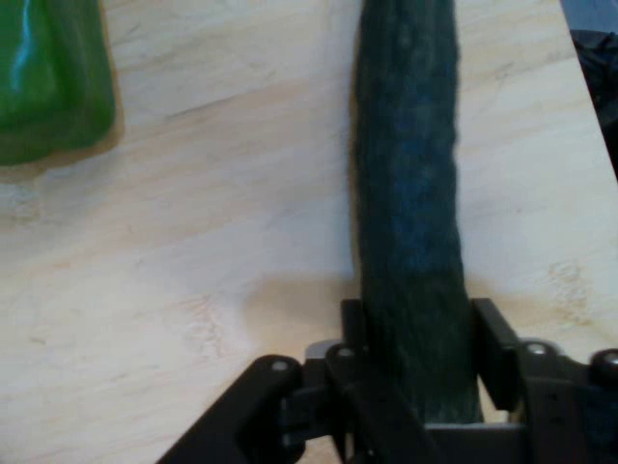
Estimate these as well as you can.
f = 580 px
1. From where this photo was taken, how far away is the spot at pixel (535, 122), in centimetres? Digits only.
23.4
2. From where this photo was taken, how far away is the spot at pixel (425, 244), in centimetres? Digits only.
18.3
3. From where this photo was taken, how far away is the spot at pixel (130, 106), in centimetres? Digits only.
24.8
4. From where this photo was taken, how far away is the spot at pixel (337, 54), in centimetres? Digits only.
24.2
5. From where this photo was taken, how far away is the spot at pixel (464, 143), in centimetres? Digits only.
23.6
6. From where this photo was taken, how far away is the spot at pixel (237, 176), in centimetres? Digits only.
24.2
